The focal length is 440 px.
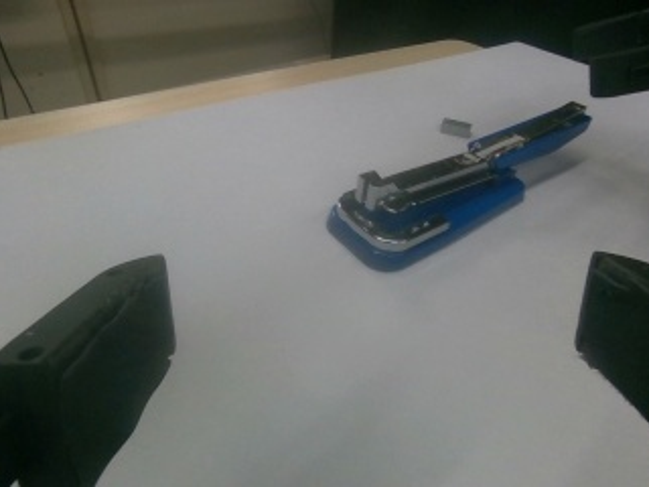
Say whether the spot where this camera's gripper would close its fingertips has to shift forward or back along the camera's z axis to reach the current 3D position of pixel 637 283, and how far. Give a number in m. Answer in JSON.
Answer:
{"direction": "back", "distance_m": 0.038}

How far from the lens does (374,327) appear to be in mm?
205

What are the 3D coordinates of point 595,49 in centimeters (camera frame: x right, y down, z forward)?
(17.0, -12.2, 27.2)

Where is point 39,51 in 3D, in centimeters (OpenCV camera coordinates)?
(-76.6, -51.6, 118.6)

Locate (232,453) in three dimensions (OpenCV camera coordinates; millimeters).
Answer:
(-33, 76, 159)

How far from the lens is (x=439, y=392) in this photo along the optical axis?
0.596ft

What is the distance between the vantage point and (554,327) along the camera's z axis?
0.211m

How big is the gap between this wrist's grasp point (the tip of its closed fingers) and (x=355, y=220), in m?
0.128

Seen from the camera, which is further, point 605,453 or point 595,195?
point 595,195

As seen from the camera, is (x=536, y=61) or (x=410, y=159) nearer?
(x=410, y=159)

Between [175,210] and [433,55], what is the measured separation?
452 millimetres

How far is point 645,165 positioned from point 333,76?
0.323 metres

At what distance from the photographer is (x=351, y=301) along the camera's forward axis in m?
0.217

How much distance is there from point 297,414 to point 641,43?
0.945ft

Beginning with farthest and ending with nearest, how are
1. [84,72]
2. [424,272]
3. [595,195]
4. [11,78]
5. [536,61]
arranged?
[84,72] → [11,78] → [536,61] → [595,195] → [424,272]

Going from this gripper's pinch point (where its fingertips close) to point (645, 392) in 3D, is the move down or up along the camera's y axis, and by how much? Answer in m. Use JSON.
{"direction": "down", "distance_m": 0.018}

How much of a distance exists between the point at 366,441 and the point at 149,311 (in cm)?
11.6

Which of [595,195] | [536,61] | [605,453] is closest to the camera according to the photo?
[605,453]

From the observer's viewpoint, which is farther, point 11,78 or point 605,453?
point 11,78

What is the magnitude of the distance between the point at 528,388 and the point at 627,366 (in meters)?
0.118

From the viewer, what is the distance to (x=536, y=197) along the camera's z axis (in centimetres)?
29.6

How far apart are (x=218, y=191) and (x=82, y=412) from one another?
0.228 m

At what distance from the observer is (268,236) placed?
0.822 ft

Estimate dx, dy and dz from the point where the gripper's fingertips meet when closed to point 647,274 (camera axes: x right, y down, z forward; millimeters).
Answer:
(46, -2, -36)

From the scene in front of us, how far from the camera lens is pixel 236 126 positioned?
34.8 centimetres

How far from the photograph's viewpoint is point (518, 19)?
0.854 meters

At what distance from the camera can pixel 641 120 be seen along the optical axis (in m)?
0.408
